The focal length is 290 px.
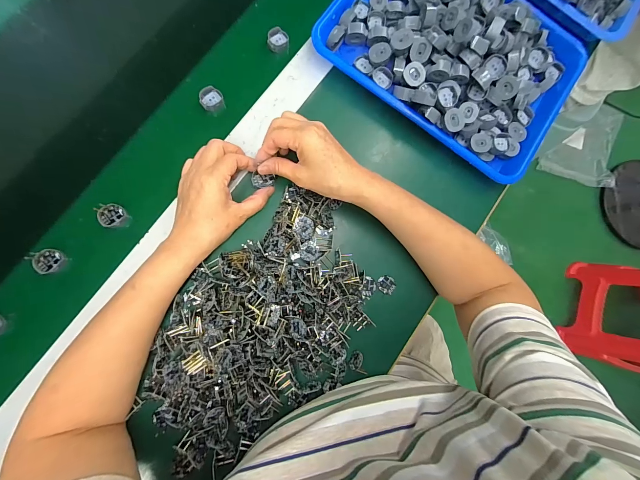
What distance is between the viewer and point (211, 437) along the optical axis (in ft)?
1.076

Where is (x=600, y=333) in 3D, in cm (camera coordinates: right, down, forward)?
(100.0, 33.3, 102.4)

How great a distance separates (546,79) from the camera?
0.400 meters

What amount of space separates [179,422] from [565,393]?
1.197 feet

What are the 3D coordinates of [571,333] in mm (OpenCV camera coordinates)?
(982, 364, 1122)

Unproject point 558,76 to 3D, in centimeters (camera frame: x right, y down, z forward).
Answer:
(34.0, -23.3, 41.0)

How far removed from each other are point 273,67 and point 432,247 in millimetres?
322

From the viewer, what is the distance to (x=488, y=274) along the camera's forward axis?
0.325 meters

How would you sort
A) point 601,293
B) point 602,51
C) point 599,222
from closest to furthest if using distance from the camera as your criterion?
point 602,51
point 601,293
point 599,222

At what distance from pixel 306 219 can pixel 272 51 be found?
0.245m

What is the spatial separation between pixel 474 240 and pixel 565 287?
4.023 ft

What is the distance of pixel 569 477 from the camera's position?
6.72 inches

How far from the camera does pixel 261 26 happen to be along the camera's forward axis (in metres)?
0.396

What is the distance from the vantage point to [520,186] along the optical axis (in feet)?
4.202

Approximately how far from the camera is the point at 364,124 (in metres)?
0.413

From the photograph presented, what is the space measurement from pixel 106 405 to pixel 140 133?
313 millimetres

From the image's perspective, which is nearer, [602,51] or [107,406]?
[107,406]

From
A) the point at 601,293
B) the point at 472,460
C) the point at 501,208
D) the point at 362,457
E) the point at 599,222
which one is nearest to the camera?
the point at 472,460

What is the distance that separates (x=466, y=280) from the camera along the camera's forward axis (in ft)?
1.077

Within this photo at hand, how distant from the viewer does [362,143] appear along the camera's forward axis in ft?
1.395

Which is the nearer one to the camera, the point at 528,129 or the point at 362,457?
the point at 362,457

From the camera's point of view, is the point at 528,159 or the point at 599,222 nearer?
the point at 528,159

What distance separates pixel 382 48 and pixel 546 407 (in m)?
0.413
